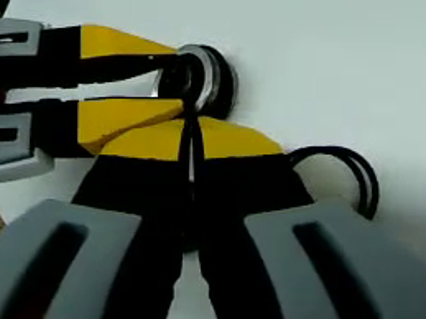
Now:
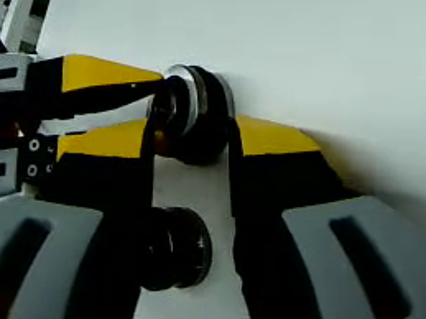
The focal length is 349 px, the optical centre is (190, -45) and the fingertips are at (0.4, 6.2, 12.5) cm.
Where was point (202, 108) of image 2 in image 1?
[215, 85]
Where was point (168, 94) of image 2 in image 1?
[185, 68]
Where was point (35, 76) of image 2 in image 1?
[47, 42]
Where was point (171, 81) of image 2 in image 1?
[186, 57]
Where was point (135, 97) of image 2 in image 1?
[147, 69]
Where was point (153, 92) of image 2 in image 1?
[163, 67]
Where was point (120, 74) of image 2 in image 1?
[139, 46]
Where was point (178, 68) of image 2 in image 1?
[192, 47]
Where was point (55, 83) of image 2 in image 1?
[72, 49]
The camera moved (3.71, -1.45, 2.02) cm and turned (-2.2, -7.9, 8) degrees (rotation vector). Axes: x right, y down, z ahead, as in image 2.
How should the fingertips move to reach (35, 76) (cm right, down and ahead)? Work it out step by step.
Same point in image 1: (47, 42)
Lens distortion: too large to triangulate
Estimated depth ≈ 14.6 cm
Right of the camera ≈ -7.3 cm
Down from the camera ≈ 5.7 cm
Offset = (right, down, depth) − fingertips = (-7.3, 5.7, 14.6) − (0.4, 6.2, 12.5) = (-7.7, -0.5, 2.1) cm
Between the fingers? no
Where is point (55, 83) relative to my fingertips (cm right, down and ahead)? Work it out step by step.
Same point in image 1: (72, 49)
Lens distortion: too large to triangulate
Estimated depth ≈ 14.1 cm
Right of the camera ≈ -6.1 cm
Down from the camera ≈ 5.7 cm
Offset = (right, down, depth) − fingertips = (-6.1, 5.7, 14.1) − (0.4, 6.2, 12.5) = (-6.5, -0.5, 1.6) cm
Between the fingers? no
